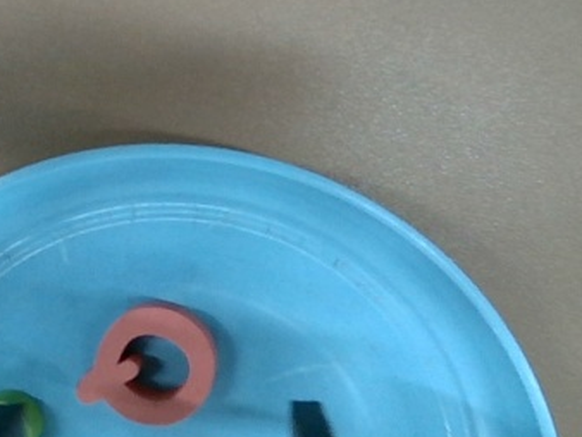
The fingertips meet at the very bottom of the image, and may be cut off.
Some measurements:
Input: sideways offset the blue plate at pixel column 328, row 301 vs gripper
(1) right: 1.7 inches
(2) left: 1.7 inches
Output: (1) right: 1.7 inches
Input: Along the gripper's pointing direction, how far is the fingertip plane from the blue plate at pixel column 328, row 301?
Output: 0.5 inches
Input: According to the camera on the gripper, do we move up or down to point at the blue plate at pixel column 328, row 301?
(1) up
(2) down
Output: (1) up
